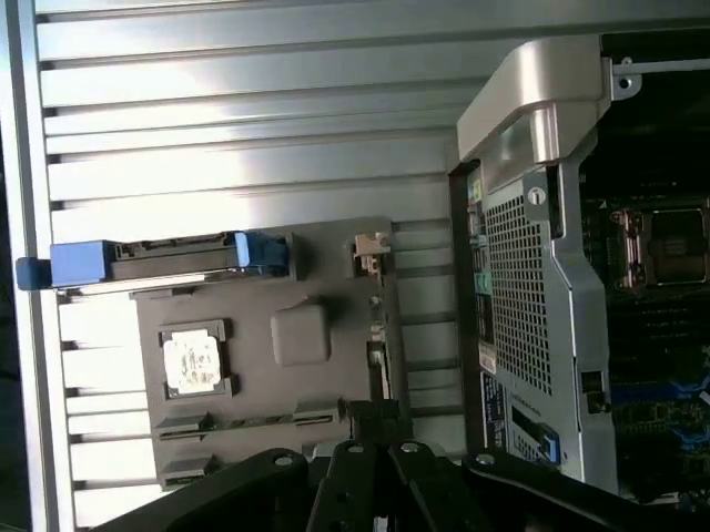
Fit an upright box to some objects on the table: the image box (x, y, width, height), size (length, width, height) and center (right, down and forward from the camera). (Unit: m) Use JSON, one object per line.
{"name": "silver computer case", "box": [458, 37, 160, 455], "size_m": [0.243, 0.046, 0.168], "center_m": [0.106, 0.016, 0.286]}

